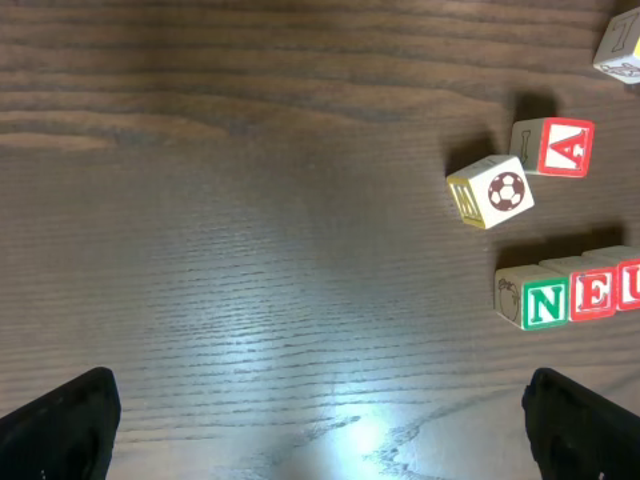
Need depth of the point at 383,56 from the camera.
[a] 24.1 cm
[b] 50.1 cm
a

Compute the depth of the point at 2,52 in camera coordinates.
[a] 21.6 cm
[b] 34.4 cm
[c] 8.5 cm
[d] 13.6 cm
a

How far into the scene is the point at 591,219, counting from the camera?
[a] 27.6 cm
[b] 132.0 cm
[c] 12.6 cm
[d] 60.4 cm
a

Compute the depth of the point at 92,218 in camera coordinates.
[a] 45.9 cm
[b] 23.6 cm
b

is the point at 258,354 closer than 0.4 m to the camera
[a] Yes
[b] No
a

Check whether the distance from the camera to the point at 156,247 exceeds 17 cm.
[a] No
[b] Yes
b

